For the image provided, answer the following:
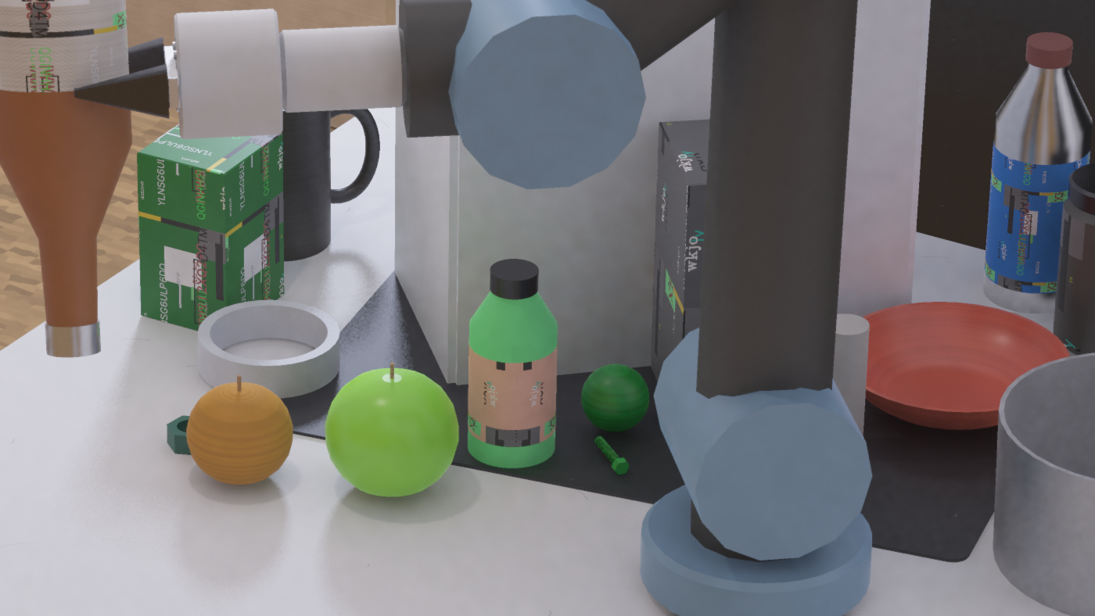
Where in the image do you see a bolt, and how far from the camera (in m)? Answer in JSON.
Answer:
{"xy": [612, 456], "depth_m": 2.802}

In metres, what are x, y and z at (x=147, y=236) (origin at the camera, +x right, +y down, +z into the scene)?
(-0.261, -0.047, 2.946)

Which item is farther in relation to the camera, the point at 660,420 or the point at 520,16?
the point at 660,420

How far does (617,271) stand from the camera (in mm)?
2886

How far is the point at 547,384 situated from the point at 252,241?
0.269 metres

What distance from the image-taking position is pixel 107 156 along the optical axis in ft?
7.997

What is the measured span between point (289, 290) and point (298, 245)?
0.153 feet

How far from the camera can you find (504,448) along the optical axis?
279.4cm

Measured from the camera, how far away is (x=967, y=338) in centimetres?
293.1

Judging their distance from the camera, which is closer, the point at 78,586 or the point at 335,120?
the point at 78,586

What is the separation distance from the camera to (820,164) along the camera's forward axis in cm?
252.6

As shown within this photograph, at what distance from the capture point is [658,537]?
2659mm

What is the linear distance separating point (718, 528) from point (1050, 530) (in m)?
0.202

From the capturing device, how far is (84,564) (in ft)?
8.830

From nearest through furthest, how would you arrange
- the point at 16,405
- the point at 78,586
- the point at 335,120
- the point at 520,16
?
the point at 520,16 → the point at 78,586 → the point at 16,405 → the point at 335,120

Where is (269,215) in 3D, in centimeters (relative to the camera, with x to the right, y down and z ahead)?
(-18.3, -6.1, 296.2)

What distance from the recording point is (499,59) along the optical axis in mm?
2412

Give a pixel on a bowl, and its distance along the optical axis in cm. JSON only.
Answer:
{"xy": [951, 361], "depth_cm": 292.4}

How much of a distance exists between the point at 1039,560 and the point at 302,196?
630 mm
